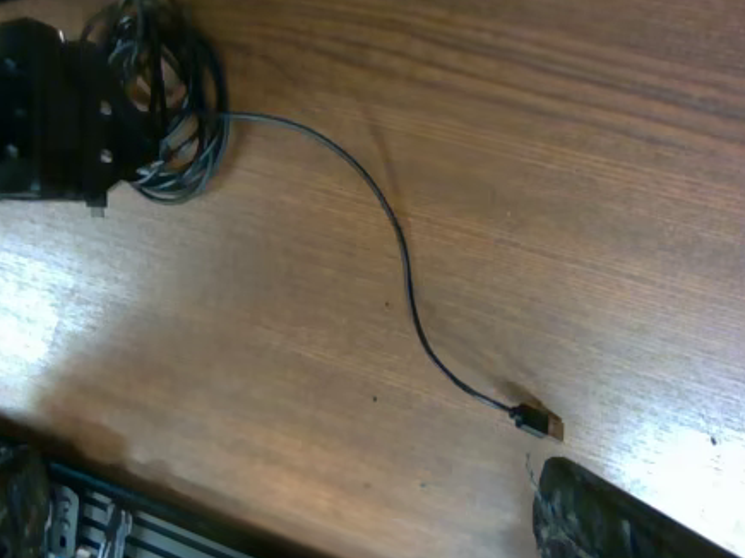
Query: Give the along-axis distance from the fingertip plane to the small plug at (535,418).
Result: 7.4 inches
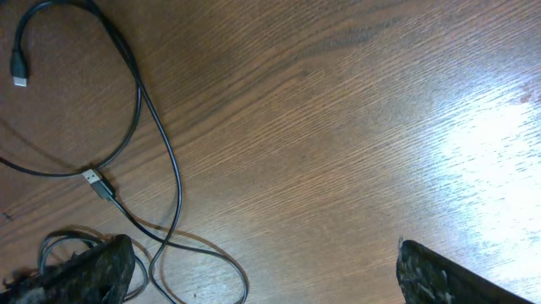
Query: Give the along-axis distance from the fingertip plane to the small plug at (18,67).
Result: 5.8 inches
